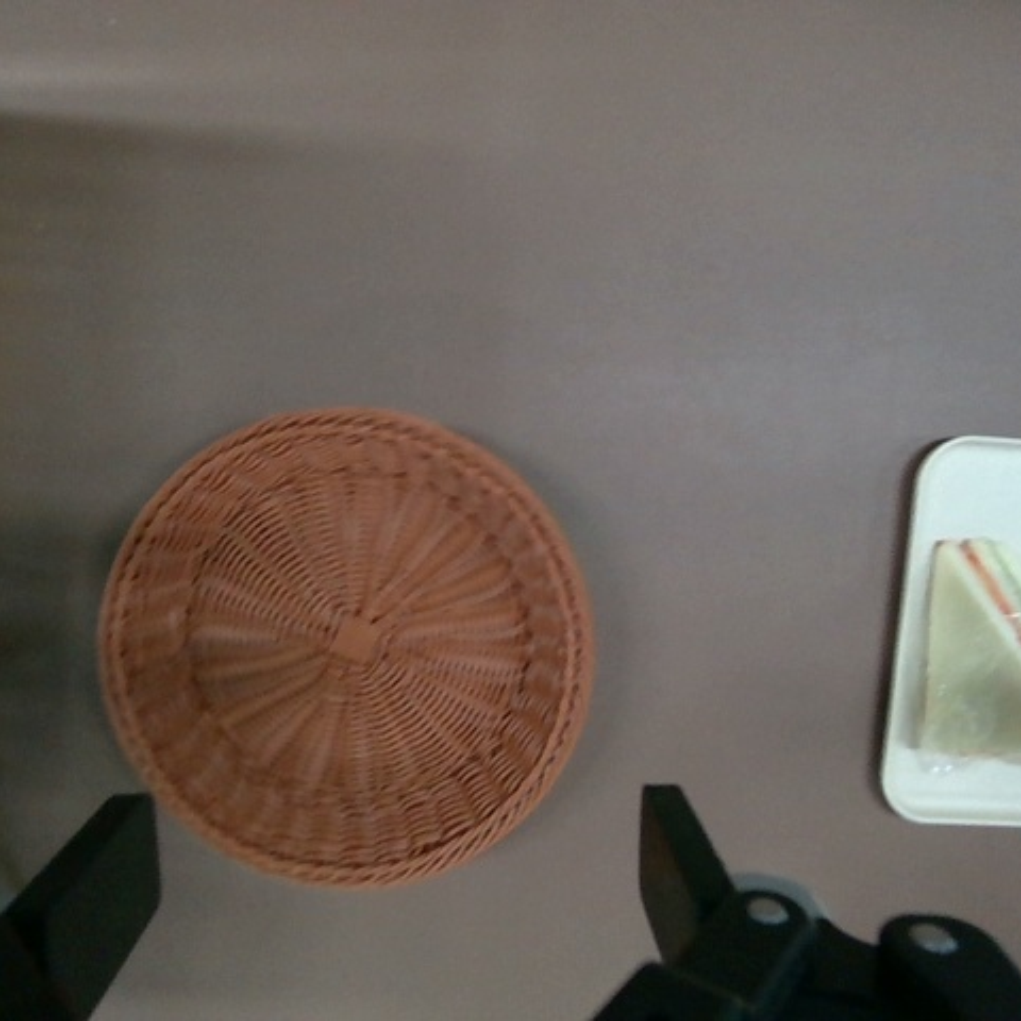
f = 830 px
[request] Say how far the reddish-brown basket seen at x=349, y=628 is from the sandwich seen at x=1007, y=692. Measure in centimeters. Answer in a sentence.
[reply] The sandwich seen at x=1007, y=692 lies at a distance from the reddish-brown basket seen at x=349, y=628 of about 44.1 centimetres.
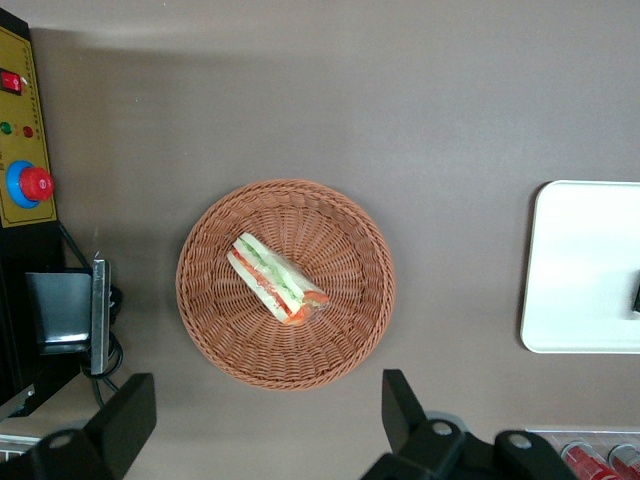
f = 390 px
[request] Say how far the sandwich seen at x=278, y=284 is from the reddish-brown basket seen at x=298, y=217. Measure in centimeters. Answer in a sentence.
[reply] The reddish-brown basket seen at x=298, y=217 lies at a distance from the sandwich seen at x=278, y=284 of about 11.7 centimetres.
